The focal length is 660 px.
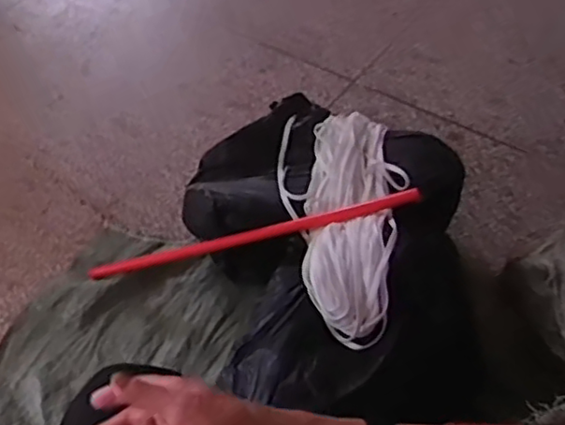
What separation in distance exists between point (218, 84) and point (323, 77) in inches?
10.13

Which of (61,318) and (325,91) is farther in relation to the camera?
(325,91)

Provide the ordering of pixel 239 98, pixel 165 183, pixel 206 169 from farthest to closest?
pixel 239 98 > pixel 165 183 > pixel 206 169

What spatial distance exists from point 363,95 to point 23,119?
79.9cm

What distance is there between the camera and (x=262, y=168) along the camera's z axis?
121.5cm

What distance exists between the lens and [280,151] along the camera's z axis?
1.20 metres

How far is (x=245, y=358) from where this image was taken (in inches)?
37.54

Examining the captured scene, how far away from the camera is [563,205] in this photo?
4.258 ft

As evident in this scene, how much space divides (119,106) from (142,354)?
2.330ft

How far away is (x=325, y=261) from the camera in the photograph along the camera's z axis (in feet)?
3.12

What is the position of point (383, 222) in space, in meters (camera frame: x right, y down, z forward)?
(0.150, 0.015, 0.982)

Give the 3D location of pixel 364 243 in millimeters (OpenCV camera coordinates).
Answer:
(118, 45, 952)

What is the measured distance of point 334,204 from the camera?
1.07m

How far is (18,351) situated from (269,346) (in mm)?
486

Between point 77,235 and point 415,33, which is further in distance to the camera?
point 415,33

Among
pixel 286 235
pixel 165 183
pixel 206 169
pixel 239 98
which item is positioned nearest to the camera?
pixel 286 235

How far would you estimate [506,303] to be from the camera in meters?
1.07

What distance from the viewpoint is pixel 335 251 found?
96.0 centimetres

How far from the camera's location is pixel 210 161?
49.64 inches

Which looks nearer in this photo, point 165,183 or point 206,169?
point 206,169

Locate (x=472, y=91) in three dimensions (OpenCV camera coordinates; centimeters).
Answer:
(44.7, -28.4, 155.2)

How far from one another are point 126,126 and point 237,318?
1.961 feet

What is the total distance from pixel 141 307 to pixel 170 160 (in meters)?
0.38
